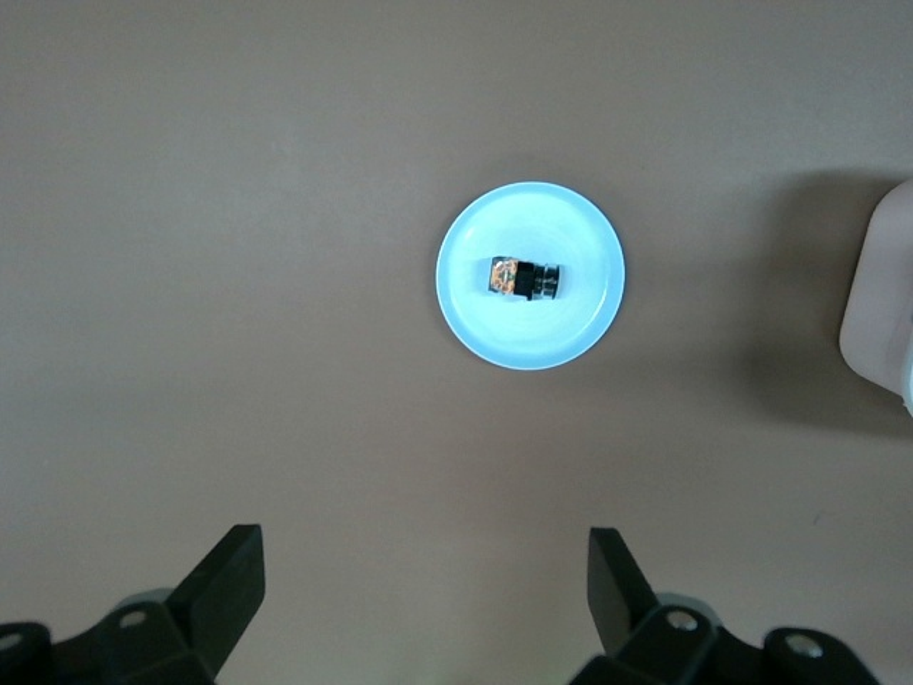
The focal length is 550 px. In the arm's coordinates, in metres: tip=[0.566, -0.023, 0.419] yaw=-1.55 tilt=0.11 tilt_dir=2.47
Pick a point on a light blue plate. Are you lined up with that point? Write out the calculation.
Light blue plate: at (531, 221)
Spot straight below the gripper: (478, 340)
Offset right in the picture ≈ 0.054 m
Offset up in the picture ≈ 0.119 m
Picture right, in the arm's axes = (cos(yaw), sin(yaw)) = (cos(-1.55), sin(-1.55)) = (0.021, -1.000)
Picture up, in the arm's axes = (-sin(yaw), cos(yaw)) = (1.000, 0.021)
Move = offset right × picture right + offset up × picture up = 0.054 × (0.021, -1.000) + 0.119 × (1.000, 0.021) = (0.120, -0.052) m
Target = tip + move = (0.566, -0.023) + (0.120, -0.052) = (0.686, -0.075) m
Distance to move = √(0.120² + (-0.052)²) = 0.131 m
Lined up (within 0.02 m)? 0.131 ≥ 0.02, so no
